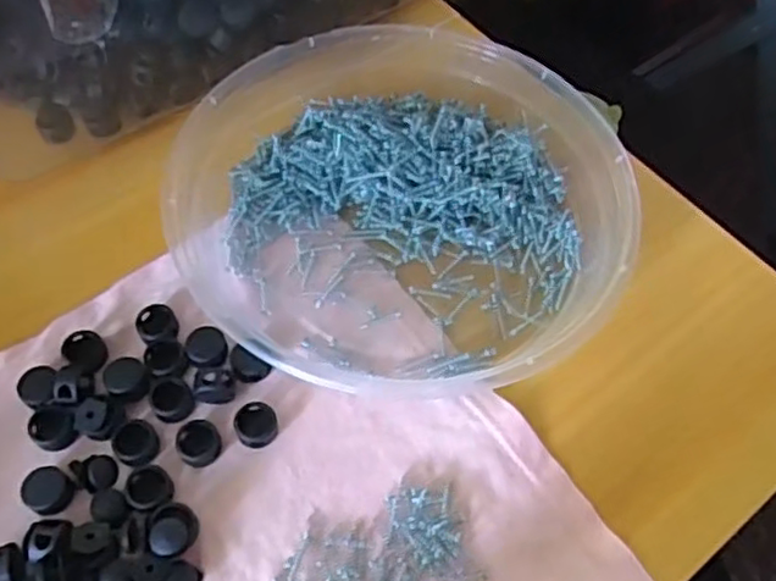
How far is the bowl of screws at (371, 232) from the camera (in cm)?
35.3
